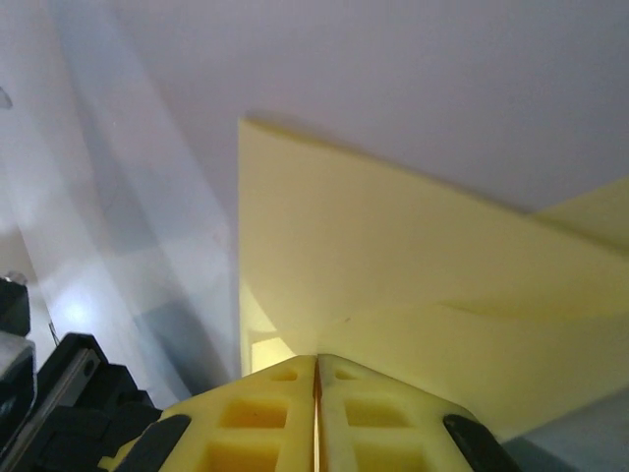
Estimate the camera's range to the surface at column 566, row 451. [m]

The surface at column 566, row 451 sits about 0.057 metres away.

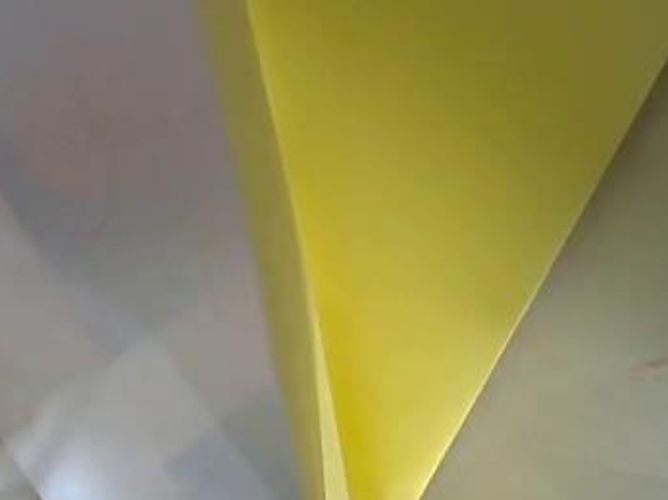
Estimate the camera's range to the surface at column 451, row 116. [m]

The surface at column 451, row 116 sits about 0.102 metres away.

